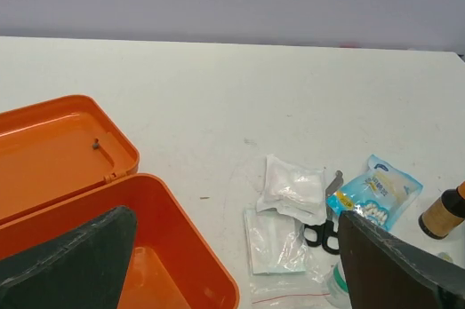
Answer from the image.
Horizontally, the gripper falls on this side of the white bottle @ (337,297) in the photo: left
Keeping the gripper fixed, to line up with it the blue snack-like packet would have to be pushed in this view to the left.
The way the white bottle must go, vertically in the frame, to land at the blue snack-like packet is up.
